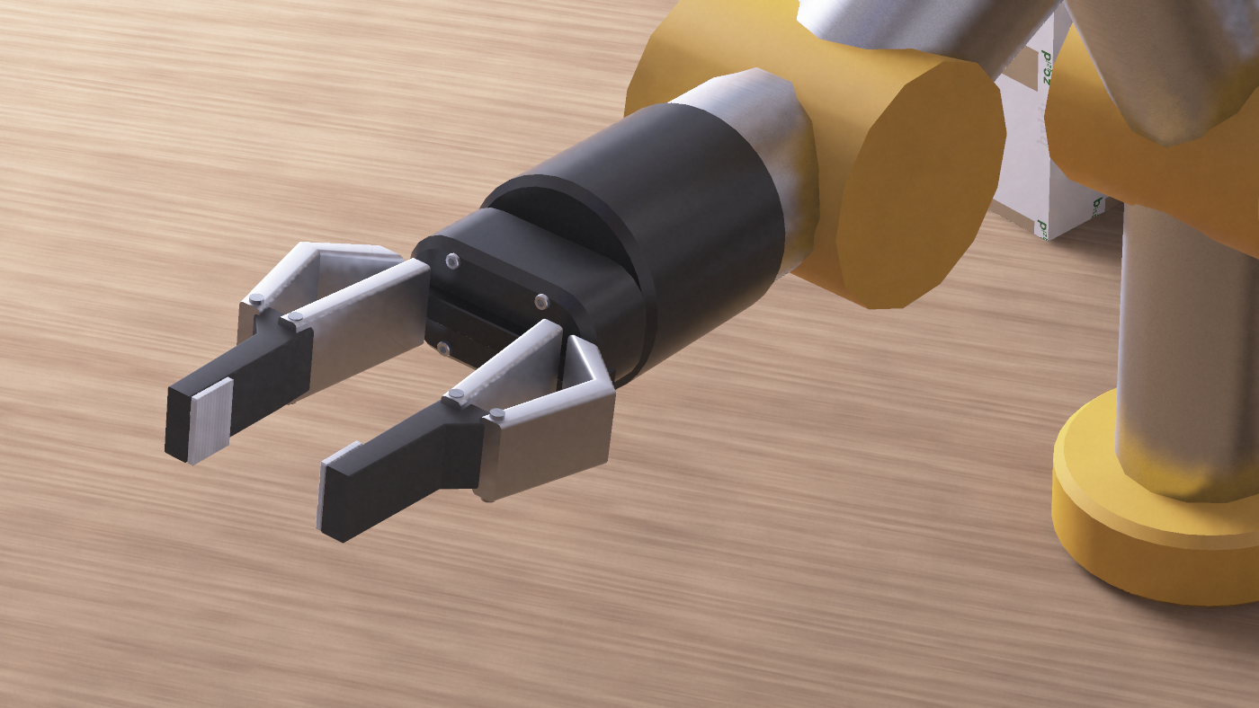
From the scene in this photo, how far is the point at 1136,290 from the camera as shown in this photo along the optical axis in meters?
1.457

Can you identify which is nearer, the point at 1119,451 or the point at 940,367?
the point at 1119,451

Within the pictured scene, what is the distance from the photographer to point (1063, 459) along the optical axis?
1518 millimetres

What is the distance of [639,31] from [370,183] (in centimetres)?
18.1

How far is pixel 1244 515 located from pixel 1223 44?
219mm

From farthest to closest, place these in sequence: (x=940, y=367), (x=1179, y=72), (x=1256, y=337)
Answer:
1. (x=940, y=367)
2. (x=1256, y=337)
3. (x=1179, y=72)

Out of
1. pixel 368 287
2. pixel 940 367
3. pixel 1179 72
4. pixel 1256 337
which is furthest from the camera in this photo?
pixel 940 367

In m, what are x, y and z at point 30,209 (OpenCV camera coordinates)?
(-0.274, -0.066, 1.766)

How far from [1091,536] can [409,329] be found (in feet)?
1.344

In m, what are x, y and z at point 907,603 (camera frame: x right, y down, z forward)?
(0.108, 0.097, 1.503)

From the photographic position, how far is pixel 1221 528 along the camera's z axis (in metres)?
1.476

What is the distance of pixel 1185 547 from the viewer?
4.835 ft

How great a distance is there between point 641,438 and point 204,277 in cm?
23.5

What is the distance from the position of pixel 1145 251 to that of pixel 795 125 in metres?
0.240

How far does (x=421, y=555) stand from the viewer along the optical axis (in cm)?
154.0

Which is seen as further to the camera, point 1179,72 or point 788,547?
point 788,547

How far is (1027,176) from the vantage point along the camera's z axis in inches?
67.01

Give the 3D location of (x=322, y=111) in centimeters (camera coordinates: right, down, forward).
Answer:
(-14.5, -11.5, 182.8)

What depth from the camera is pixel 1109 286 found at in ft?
5.510

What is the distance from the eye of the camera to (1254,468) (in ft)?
4.874

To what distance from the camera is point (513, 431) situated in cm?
110.6

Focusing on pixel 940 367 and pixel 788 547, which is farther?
pixel 940 367

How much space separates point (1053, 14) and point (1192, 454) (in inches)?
9.84
